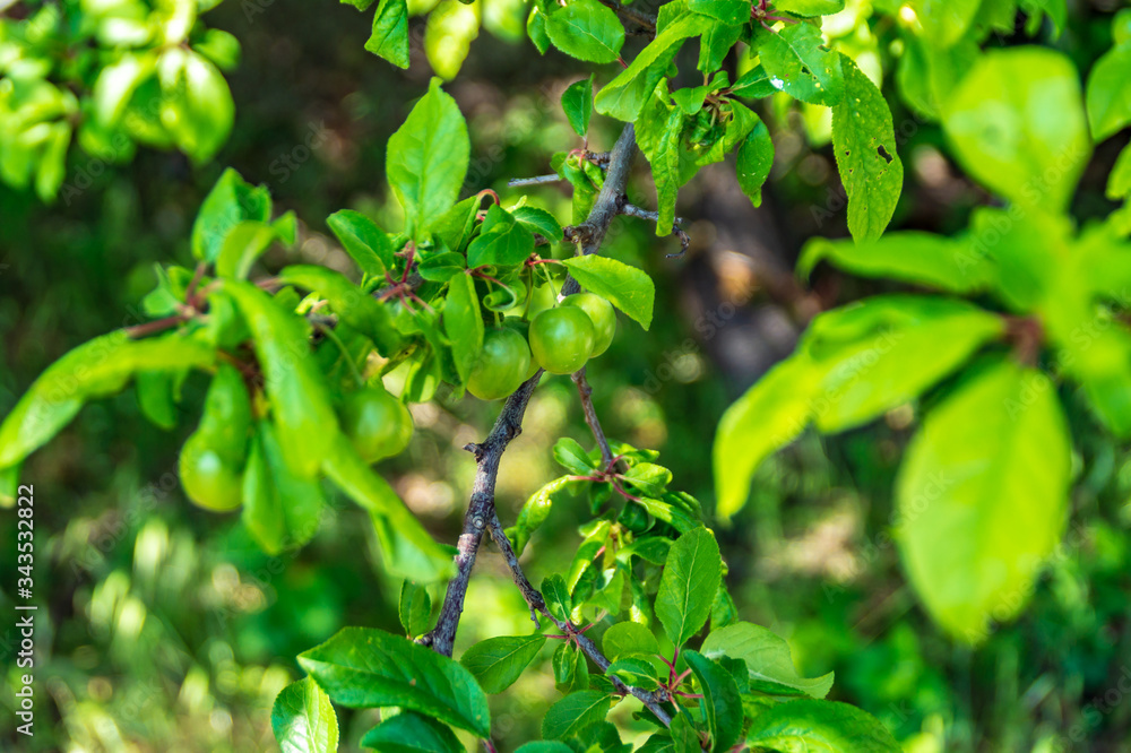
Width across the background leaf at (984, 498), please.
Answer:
30 mm.
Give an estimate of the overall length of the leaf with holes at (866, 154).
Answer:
66 mm.
